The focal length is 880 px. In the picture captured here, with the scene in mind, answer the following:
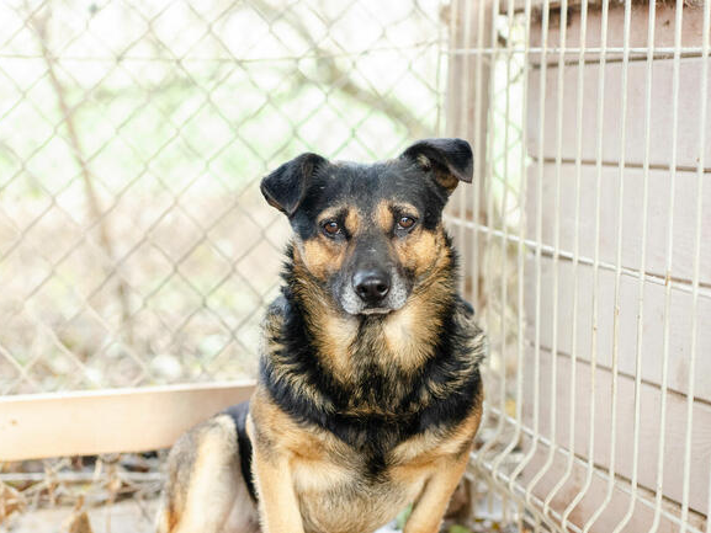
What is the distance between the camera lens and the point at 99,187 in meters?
3.92

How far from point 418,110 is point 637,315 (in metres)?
1.78

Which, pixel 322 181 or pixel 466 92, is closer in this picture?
pixel 322 181

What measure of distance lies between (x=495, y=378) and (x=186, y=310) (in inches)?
60.6

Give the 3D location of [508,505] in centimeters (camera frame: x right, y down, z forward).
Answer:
(58, 91, 336)

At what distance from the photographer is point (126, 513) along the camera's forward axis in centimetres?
344

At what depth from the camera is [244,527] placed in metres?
2.90

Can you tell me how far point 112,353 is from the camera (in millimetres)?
4315

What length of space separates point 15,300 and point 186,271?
31.5 inches

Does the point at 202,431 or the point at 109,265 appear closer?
the point at 202,431

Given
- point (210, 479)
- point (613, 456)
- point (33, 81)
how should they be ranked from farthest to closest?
1. point (33, 81)
2. point (210, 479)
3. point (613, 456)

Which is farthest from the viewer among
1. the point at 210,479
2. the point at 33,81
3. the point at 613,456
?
the point at 33,81

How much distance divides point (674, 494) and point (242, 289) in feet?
8.34

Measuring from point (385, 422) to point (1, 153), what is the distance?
79.9 inches

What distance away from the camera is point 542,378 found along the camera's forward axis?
122 inches

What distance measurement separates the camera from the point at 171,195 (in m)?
3.80

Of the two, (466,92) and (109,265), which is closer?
(466,92)

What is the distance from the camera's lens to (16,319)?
13.1 ft

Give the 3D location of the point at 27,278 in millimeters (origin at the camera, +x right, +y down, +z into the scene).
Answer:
(-1475, 55, 3983)

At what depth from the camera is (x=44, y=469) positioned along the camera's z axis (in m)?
3.52

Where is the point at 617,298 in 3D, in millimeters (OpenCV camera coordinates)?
(688, 84, 2301)

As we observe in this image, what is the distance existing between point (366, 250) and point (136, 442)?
1.37 meters

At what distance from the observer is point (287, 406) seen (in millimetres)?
2452
